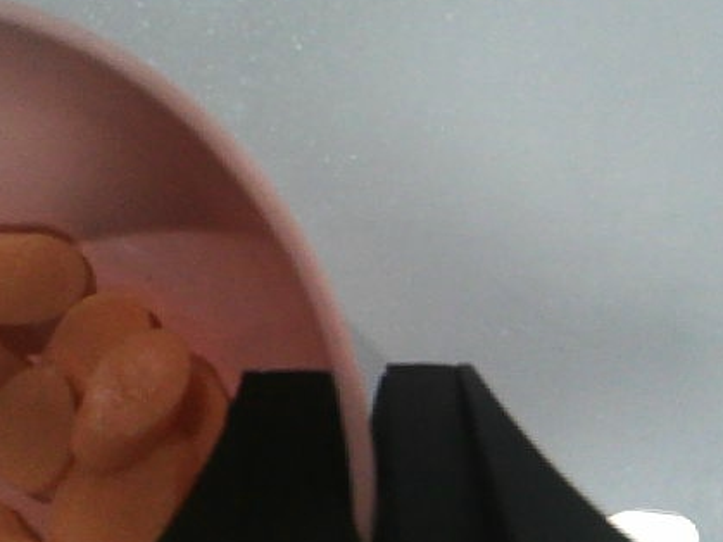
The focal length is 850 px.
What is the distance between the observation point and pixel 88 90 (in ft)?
0.407

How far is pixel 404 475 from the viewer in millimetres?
90

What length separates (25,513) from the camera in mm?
156

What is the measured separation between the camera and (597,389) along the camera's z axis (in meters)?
0.165

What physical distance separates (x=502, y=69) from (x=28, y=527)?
0.122 m

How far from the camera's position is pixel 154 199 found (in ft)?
0.472

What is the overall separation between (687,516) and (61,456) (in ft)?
0.376

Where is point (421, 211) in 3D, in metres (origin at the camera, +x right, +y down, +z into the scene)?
(0.012, -0.012, 0.166)

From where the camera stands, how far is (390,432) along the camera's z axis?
0.098 meters

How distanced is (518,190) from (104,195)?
0.077 m

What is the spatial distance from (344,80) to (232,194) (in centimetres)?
3.4

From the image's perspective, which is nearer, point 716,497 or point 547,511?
point 547,511

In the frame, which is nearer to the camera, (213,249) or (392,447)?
(392,447)

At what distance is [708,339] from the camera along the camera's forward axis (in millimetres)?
163

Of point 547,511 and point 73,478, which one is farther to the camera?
point 73,478

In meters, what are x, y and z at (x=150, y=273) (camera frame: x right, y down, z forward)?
(-0.038, 0.000, 0.153)

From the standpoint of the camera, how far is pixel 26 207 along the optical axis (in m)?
0.145

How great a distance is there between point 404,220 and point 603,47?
5.1cm

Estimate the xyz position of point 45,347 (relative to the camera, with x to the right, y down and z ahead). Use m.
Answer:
(-0.058, 0.014, 0.158)

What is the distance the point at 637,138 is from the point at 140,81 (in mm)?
96

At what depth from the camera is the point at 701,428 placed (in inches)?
6.44
